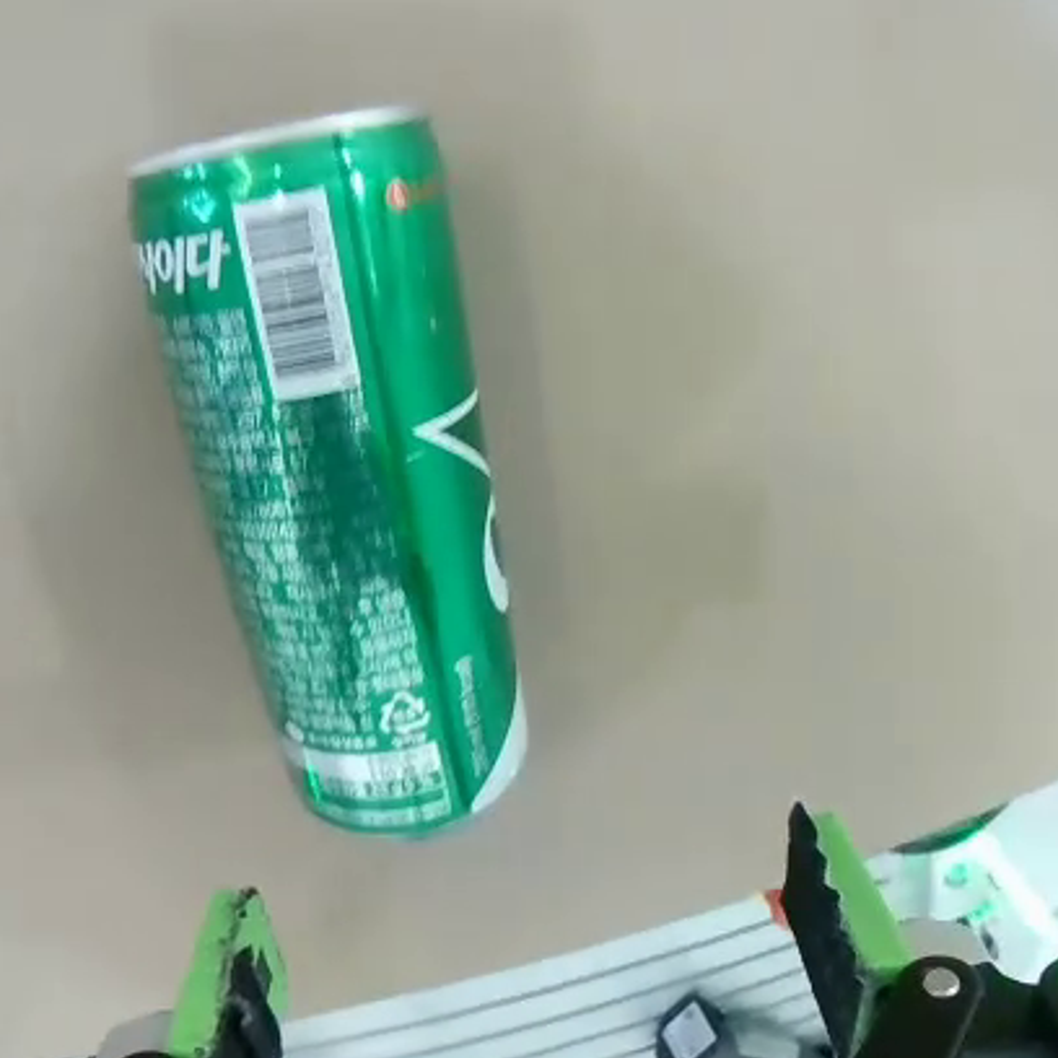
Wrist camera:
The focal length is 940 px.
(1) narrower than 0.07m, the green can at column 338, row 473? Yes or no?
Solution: Yes.
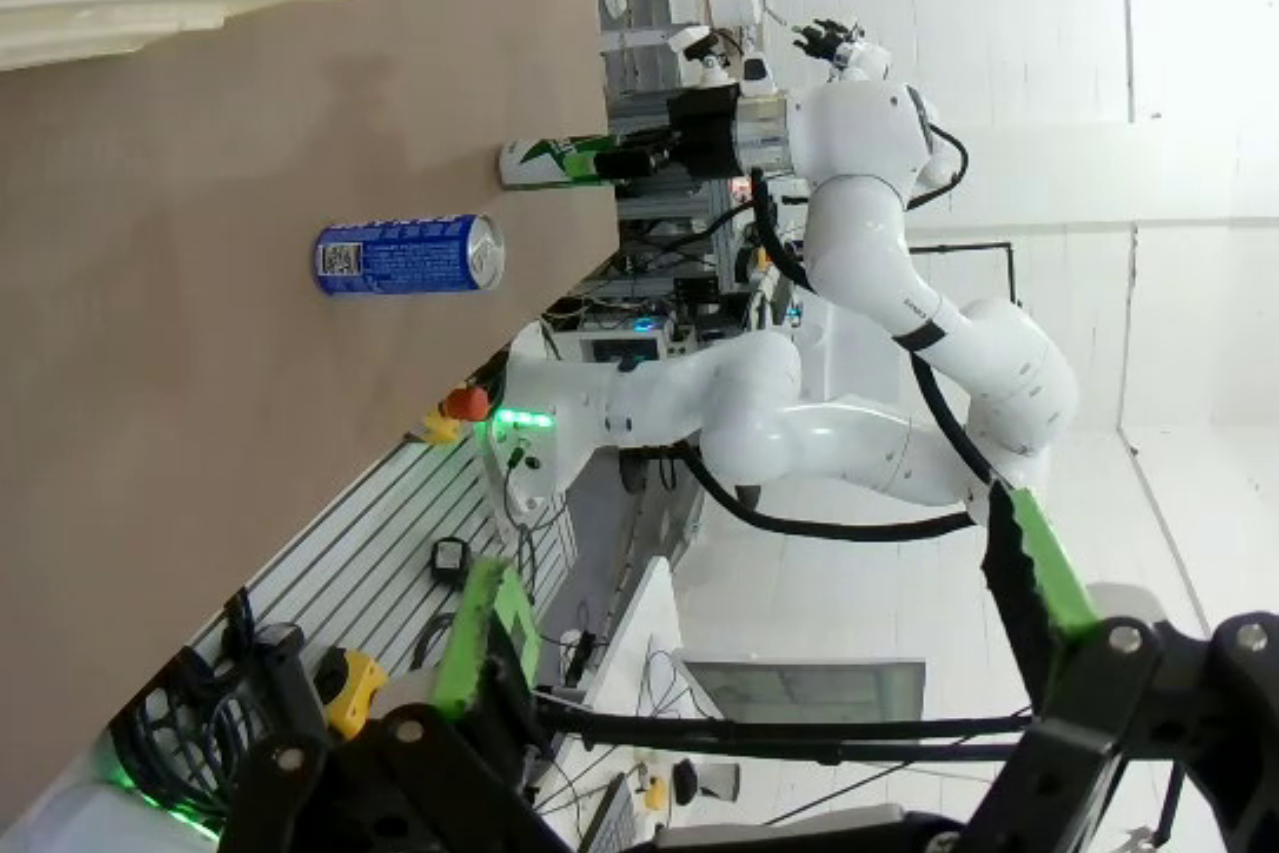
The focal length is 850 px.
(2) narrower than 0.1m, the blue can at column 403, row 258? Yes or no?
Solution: Yes.
